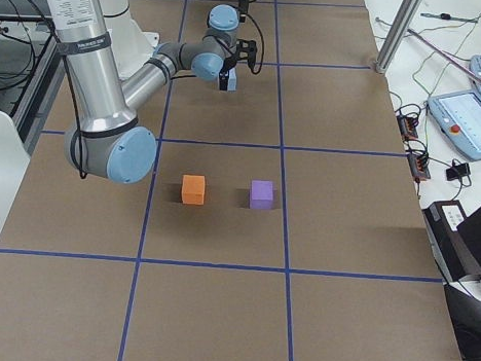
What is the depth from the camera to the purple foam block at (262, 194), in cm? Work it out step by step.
Real size: about 8.7 cm
Edge pixels: (262, 179), (262, 209)
Size in the image = 209 - 179 = 30 px
Focal length: about 380 px
Distance from the camera = focal length * real size / size in the image = 380 * 8.7 / 30 = 110.2 cm
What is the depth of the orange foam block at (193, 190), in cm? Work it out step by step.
Real size: about 8.5 cm
Edge pixels: (193, 175), (193, 204)
Size in the image = 204 - 175 = 29 px
Distance from the camera = focal length * real size / size in the image = 380 * 8.5 / 29 = 111.4 cm
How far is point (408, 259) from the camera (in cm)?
101.8
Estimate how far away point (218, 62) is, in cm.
100.8
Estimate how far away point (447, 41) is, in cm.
169.8
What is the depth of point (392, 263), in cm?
101.1
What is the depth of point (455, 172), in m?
1.246
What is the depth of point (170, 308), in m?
0.948
